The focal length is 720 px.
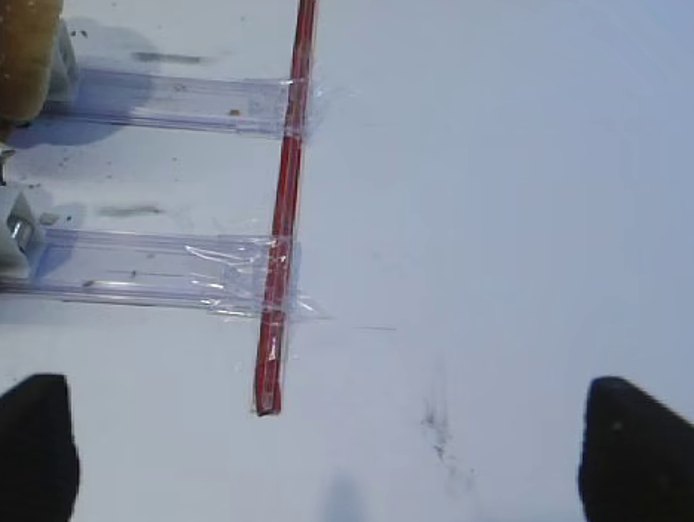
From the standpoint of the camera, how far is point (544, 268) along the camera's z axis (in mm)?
331

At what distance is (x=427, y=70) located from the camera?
0.400 m

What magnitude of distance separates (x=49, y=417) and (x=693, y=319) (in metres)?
0.291

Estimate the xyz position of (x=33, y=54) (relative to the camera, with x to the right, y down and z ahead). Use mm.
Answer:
(-130, -85, 295)

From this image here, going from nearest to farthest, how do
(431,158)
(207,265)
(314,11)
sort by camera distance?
(207,265), (431,158), (314,11)

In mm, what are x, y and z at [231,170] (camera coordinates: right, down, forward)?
(-56, -44, 348)

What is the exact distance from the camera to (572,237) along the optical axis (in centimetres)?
34.3

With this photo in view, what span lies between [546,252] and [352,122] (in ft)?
0.382

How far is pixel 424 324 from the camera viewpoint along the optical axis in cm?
30.9

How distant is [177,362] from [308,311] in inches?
2.25

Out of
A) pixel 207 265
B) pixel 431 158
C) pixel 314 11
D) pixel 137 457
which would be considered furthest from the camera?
pixel 314 11

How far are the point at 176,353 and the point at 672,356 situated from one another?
20.6cm

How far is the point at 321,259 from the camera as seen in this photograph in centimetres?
32.2

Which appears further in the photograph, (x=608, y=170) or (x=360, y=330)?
(x=608, y=170)

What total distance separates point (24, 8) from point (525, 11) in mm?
286

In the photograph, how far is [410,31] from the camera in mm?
417

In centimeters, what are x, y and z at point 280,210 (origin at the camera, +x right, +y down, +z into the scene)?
(-3.1, -2.4, 33.5)

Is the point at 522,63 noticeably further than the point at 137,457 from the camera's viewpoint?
Yes

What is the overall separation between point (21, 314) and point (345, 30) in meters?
0.235

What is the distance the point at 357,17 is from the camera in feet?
1.380

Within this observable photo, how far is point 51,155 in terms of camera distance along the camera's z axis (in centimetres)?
34.3

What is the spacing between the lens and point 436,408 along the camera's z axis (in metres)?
0.289

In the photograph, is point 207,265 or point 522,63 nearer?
point 207,265
